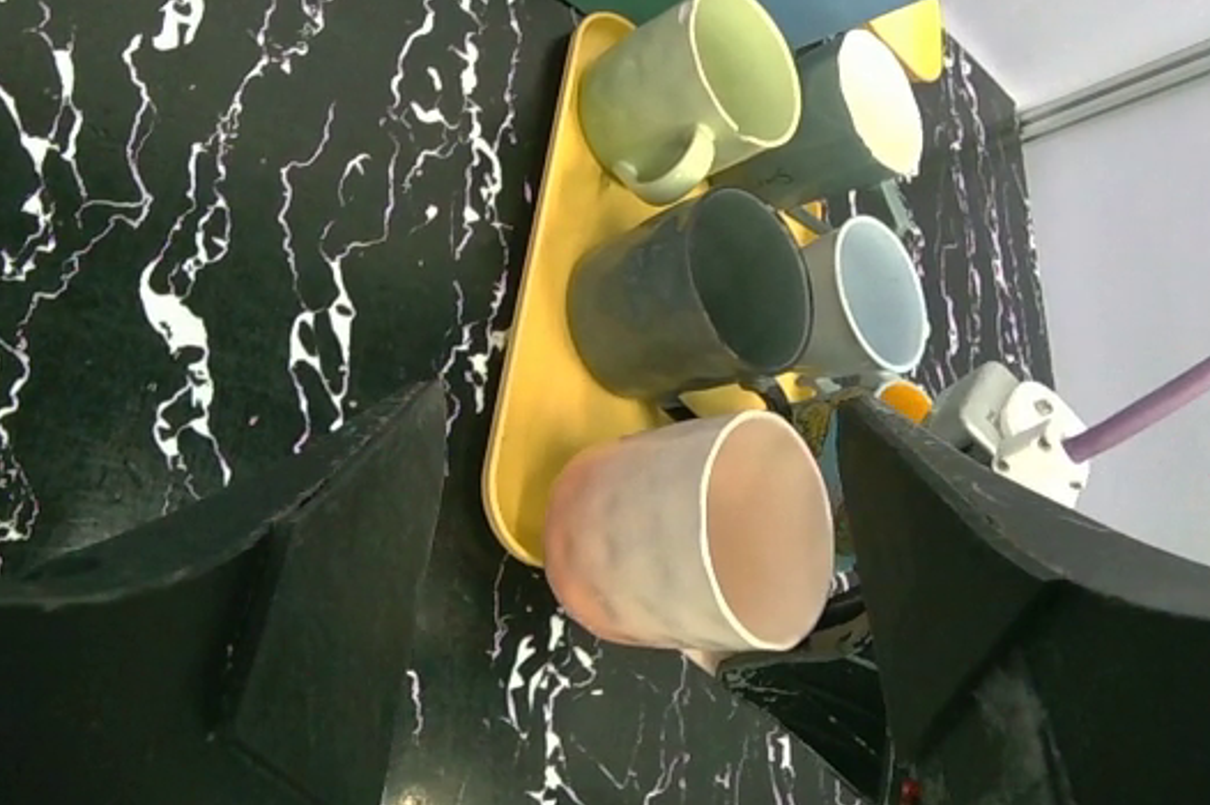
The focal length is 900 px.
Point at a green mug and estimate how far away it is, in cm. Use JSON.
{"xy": [693, 95], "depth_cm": 42.2}
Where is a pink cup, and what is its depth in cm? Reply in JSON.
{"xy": [688, 537], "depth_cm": 30.4}
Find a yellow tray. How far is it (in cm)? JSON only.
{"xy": [555, 410], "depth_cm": 41.6}
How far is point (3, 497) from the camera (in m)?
0.261
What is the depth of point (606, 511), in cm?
33.4
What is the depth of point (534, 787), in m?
0.363
